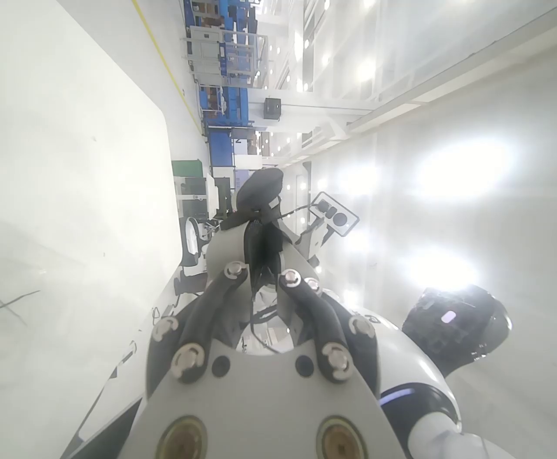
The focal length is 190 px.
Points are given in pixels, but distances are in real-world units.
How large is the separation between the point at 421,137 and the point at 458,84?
89.2 centimetres

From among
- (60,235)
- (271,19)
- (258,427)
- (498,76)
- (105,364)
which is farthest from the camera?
(271,19)

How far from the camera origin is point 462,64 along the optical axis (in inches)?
126.20

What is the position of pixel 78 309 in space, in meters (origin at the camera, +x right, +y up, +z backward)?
(-0.287, -0.124, -0.294)

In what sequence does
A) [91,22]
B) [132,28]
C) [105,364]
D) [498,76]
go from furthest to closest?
[498,76]
[132,28]
[91,22]
[105,364]

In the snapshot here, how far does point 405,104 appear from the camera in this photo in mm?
4050

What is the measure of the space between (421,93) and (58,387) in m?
5.548

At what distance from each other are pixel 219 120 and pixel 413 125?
4565 mm

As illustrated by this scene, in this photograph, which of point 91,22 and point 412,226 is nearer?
point 91,22

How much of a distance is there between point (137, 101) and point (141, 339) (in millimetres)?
1901

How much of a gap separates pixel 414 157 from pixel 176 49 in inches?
191.57

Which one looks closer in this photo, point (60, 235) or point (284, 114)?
point (60, 235)

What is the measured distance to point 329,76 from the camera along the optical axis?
5.190m

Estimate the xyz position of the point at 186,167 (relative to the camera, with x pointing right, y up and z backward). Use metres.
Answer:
(-1.093, 0.806, -2.605)

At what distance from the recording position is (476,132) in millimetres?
3212

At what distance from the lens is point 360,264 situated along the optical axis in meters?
5.194

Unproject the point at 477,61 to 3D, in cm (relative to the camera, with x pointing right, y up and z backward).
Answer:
(326.8, 259.4, -303.0)

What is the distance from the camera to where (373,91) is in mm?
4682

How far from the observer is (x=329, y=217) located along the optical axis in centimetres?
26.6

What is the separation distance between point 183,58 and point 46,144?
4.676 meters

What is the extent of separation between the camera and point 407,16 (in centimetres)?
384.1

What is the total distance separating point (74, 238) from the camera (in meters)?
0.295

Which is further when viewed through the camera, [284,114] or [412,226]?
[284,114]
